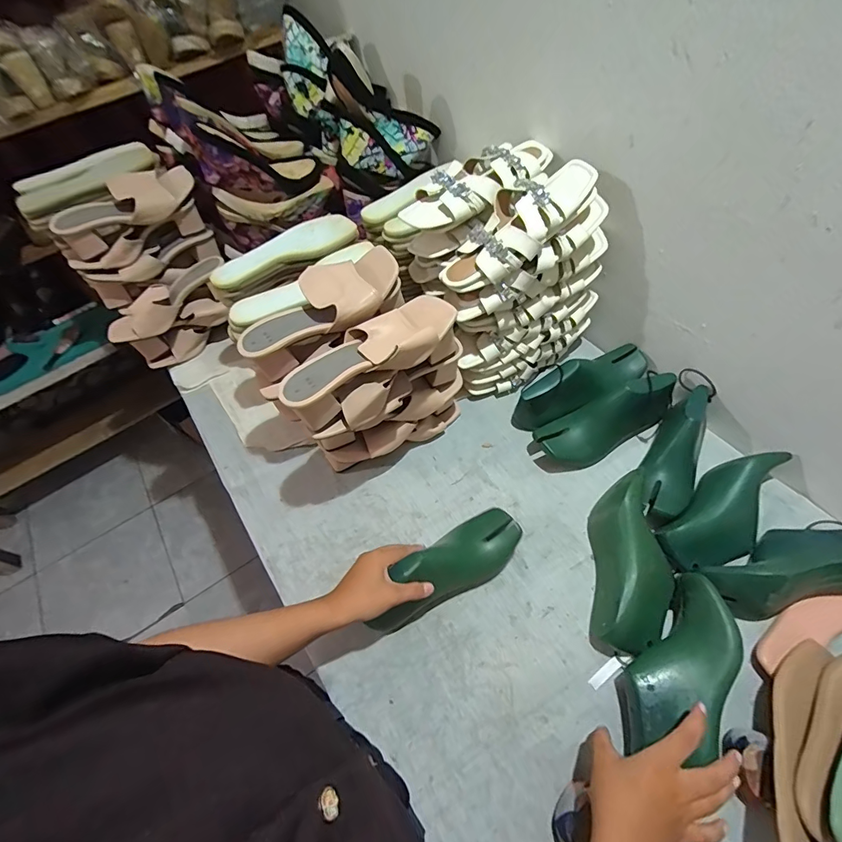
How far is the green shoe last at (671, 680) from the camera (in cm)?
47.9
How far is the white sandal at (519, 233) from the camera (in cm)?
59.5
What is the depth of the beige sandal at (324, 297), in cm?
57.5
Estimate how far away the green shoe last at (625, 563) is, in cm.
56.5
